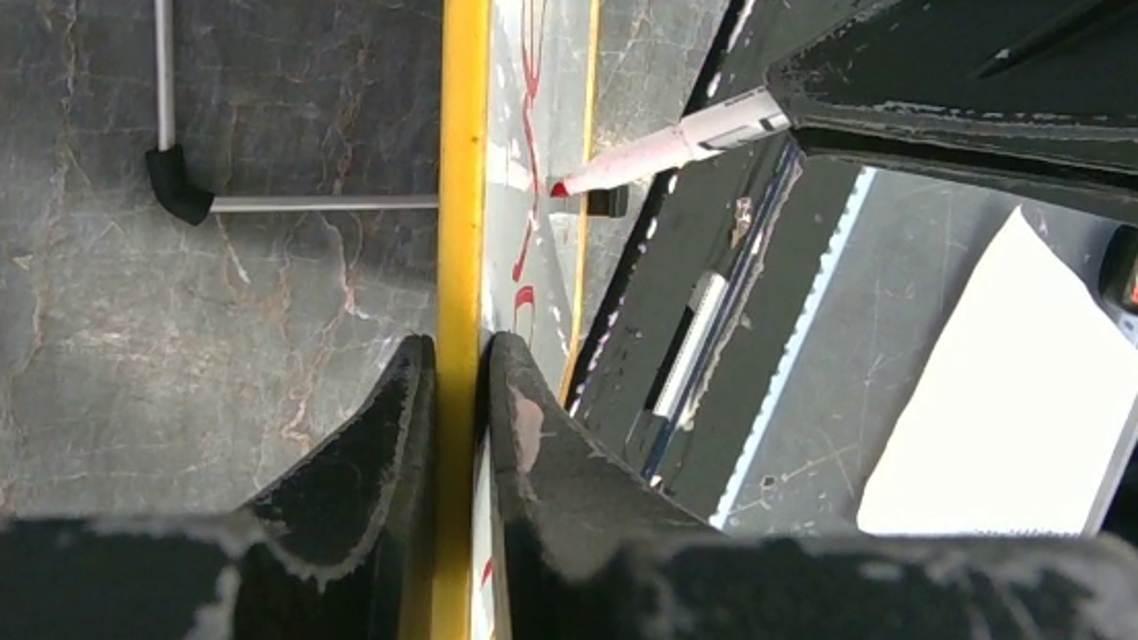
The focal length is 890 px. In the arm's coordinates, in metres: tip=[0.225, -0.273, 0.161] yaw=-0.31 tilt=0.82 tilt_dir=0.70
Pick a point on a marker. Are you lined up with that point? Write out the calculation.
Marker: pixel (739, 120)
Where the gripper would land if it went straight down: (223, 210)
Error right in the image ≈ 0.071 m
Error up in the image ≈ 0.035 m
Image right, in the arm's axes = (cos(yaw), sin(yaw)) = (cos(-0.31), sin(-0.31)) = (0.952, -0.305)
Image up, in the arm's axes = (-sin(yaw), cos(yaw)) = (0.305, 0.952)
Move = error right × image right + error up × image up = 0.071 × (0.952, -0.305) + 0.035 × (0.305, 0.952) = (0.078, 0.012) m
Target = tip + move = (0.225, -0.273) + (0.078, 0.012) = (0.303, -0.261) m
Distance to move = √(0.078² + 0.012²) = 0.079 m
Lined up (within 0.02 m)? 0.079 ≥ 0.02, so no
